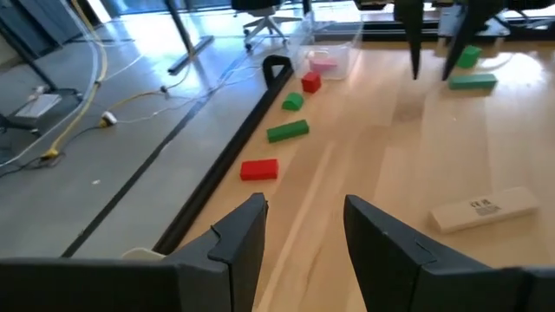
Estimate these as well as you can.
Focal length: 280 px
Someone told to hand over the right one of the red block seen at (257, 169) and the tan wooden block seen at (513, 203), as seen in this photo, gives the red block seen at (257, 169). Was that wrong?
yes

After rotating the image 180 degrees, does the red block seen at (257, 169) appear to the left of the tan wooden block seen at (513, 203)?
no

